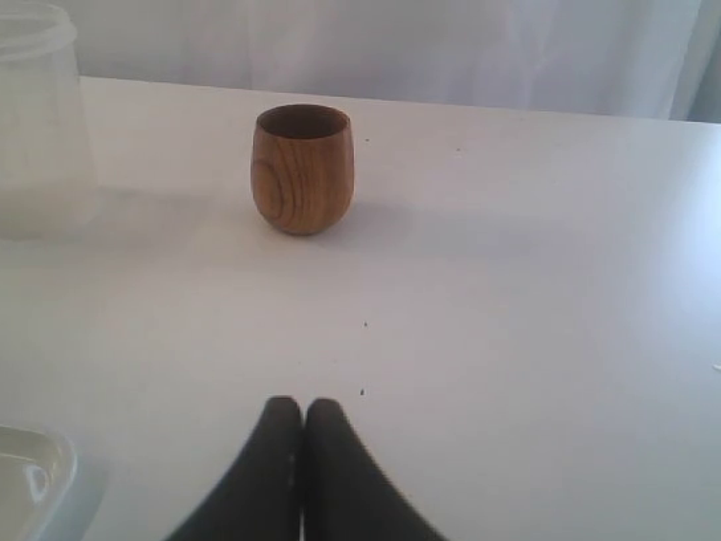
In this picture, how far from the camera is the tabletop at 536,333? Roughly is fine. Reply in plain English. I'd say 41 centimetres.
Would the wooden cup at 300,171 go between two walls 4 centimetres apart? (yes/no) no
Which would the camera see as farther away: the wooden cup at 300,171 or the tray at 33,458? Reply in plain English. The wooden cup is deeper.
